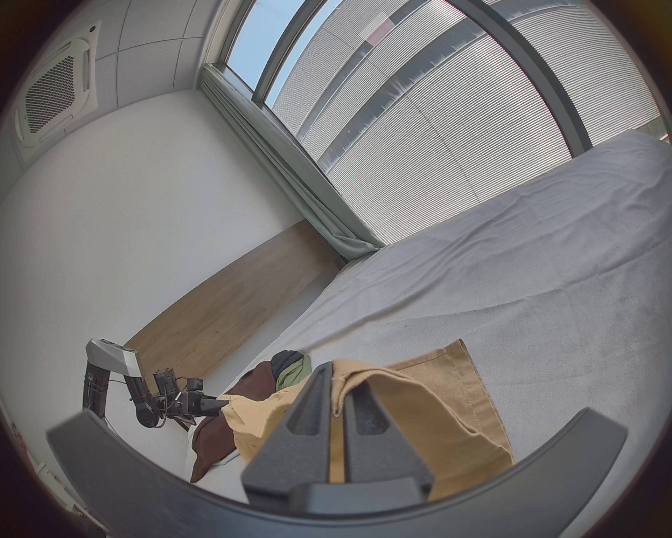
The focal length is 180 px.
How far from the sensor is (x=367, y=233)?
1165 mm

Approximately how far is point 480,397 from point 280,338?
2.748 feet

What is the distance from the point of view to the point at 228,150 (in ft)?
3.78

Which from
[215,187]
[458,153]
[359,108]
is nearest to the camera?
[458,153]

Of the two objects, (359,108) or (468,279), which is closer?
(468,279)

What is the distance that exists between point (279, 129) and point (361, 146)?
24.36 inches

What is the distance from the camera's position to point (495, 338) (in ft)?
0.68

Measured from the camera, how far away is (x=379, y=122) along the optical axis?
2.682 feet

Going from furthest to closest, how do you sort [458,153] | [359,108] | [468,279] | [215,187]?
[215,187] > [359,108] > [458,153] > [468,279]

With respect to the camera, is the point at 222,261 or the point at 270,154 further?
the point at 270,154

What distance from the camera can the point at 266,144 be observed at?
1.12 metres

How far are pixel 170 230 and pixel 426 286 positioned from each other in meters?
1.28

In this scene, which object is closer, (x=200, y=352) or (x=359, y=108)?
(x=200, y=352)

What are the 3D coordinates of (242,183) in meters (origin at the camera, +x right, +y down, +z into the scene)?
(-0.676, -0.625, 1.159)

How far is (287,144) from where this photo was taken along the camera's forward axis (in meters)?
1.06

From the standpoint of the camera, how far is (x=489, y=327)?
22.8 cm

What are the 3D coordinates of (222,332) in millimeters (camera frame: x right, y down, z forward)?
(-581, 326, 818)

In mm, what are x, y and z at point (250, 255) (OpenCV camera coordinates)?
(-515, -83, 1040)

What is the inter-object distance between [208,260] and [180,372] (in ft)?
2.02

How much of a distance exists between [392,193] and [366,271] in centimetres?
50.1

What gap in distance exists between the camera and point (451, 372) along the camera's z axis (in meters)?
0.21

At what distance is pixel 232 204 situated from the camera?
108.7 cm

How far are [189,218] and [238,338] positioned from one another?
2.550 feet
